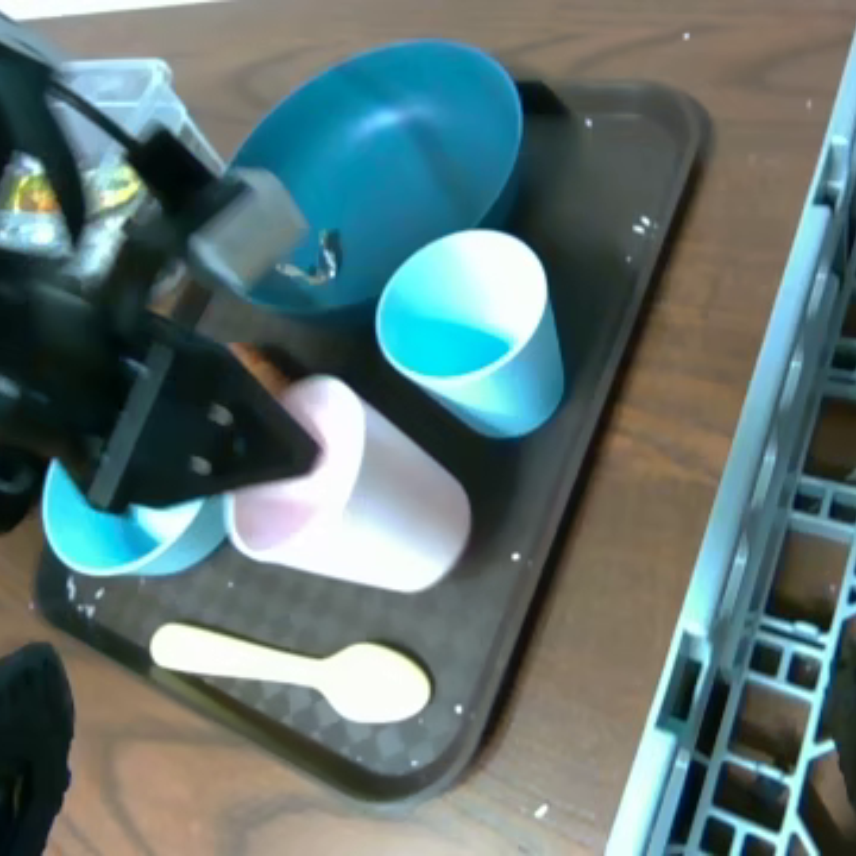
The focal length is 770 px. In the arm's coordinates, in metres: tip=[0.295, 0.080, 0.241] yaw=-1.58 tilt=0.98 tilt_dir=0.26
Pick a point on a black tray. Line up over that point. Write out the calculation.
Black tray: at (614, 131)
Spot straight below the gripper: (633, 784)
Gap right in the image ≈ 0.016 m, ignoring height (the point only appears left of the landing spot because of the viewpoint)
Gap up in the image ≈ 0.351 m
Image right, in the arm's axes = (cos(yaw), sin(yaw)) = (cos(-1.58), sin(-1.58)) = (-0.009, -1.000)
Image up, in the arm's axes = (-sin(yaw), cos(yaw)) = (1.000, -0.009)
Move = gap right × image right + gap up × image up = 0.016 × (-0.009, -1.000) + 0.351 × (1.000, -0.009) = (0.351, -0.019) m
New position = tip + move = (0.295, 0.080) + (0.351, -0.019) = (0.646, 0.061) m
Length of the move = √(0.351² + (-0.019)²) = 0.352 m
Lined up to begin with (within 0.02 m)? 0.352 ≥ 0.02, so no
